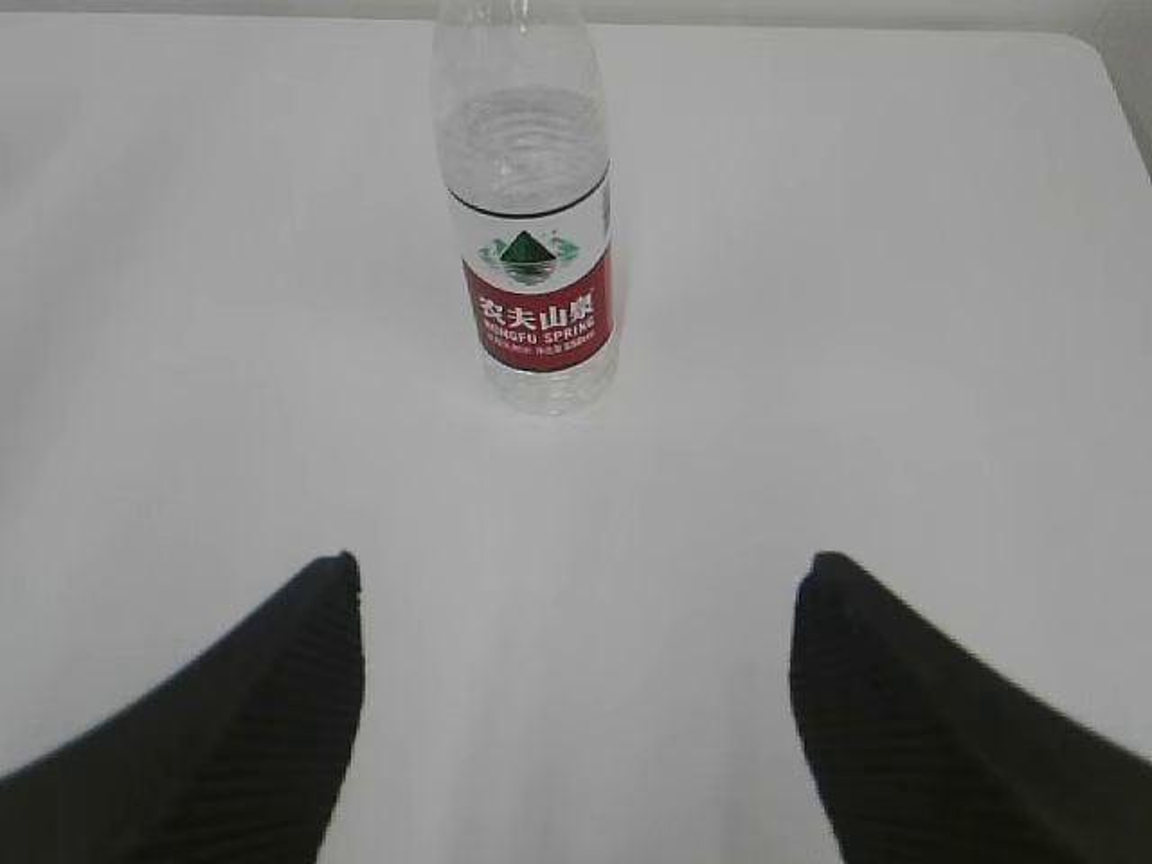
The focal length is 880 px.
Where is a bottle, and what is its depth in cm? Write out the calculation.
Pixel: (522, 143)
Edges: (453, 212), (609, 195)
Size in the image = √((609 − 453)² + (212 − 195)²) = 157 px
Physical size ≈ 5.9 cm
Distance from the camera = focal length × physical size / size in the image = 880 × 5.9 / 157 = 33.1 cm
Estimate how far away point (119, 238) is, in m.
0.509
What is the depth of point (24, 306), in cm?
48.0
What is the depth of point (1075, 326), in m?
0.432
